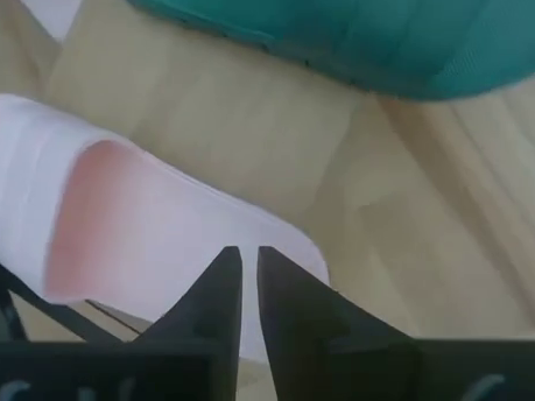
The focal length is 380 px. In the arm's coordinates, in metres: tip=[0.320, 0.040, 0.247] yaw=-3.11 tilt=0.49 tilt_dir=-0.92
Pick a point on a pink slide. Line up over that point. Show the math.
Pink slide: at (99, 224)
Where the gripper would land: (289, 236)
Error right in the image ≈ -0.107 m
Error up in the image ≈ 0.004 m
Image right, in the arm's axes = (cos(yaw), sin(yaw)) = (cos(-3.11), sin(-3.11)) = (-1.000, -0.032)
Image up, in the arm's axes = (-sin(yaw), cos(yaw)) = (0.032, -1.000)
Move = error right · image right + error up · image up = -0.107 · (-1.000, -0.032) + 0.004 · (0.032, -1.000) = (0.107, -0.001) m
Target = tip + move = (0.320, 0.040) + (0.107, -0.001) = (0.427, 0.039) m
Distance to move = √(0.107² + (-0.001)²) = 0.107 m
Lined up already (within 0.02 m)? 0.107 ≥ 0.02, so no
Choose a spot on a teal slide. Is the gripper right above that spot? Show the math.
Teal slide: at (423, 40)
Where the gripper would land: (289, 236)
Error right in the image ≈ 0.060 m
Error up in the image ≈ 0.088 m
Image right, in the arm's axes = (cos(yaw), sin(yaw)) = (cos(-3.11), sin(-3.11)) = (-1.000, -0.032)
Image up, in the arm's axes = (-sin(yaw), cos(yaw)) = (0.032, -1.000)
Move = error right · image right + error up · image up = 0.060 · (-1.000, -0.032) + 0.088 · (0.032, -1.000) = (-0.057, -0.090) m
Target = tip + move = (0.320, 0.040) + (-0.057, -0.090) = (0.263, -0.050) m
Distance to move = √((-0.057)² + (-0.090)²) = 0.107 m
Lined up (within 0.02 m)? 0.107 ≥ 0.02, so no
